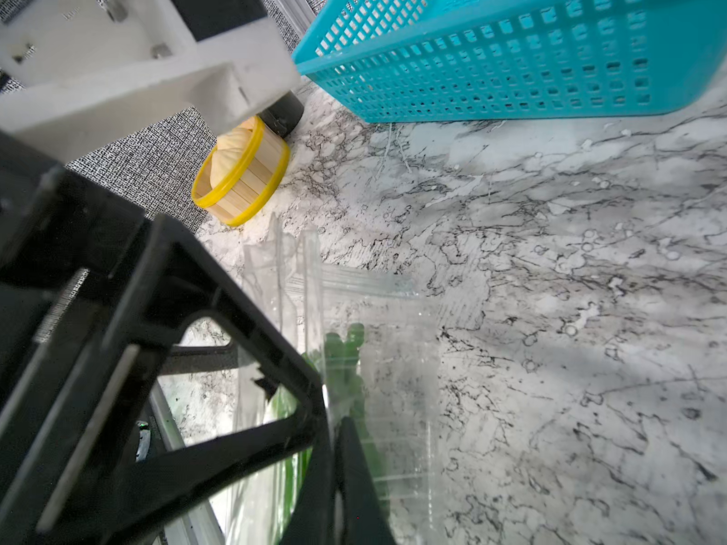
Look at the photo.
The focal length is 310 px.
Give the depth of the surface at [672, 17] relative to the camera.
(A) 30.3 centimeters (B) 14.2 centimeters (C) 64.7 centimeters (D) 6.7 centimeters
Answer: (B) 14.2 centimeters
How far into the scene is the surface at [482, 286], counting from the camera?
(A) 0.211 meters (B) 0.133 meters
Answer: (A) 0.211 meters
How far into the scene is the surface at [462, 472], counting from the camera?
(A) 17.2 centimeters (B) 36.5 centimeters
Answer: (A) 17.2 centimeters
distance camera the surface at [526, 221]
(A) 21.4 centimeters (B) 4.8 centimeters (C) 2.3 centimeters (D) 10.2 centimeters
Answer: (A) 21.4 centimeters
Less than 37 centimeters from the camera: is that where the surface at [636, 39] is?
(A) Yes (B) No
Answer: (A) Yes
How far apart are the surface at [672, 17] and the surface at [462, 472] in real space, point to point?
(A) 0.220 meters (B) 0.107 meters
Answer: (A) 0.220 meters
